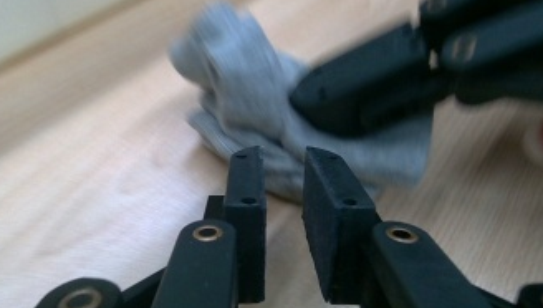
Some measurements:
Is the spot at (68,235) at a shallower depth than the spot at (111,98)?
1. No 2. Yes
2
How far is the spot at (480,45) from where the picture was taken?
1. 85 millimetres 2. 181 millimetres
1
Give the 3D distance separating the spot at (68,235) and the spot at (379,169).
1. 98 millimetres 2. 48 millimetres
1
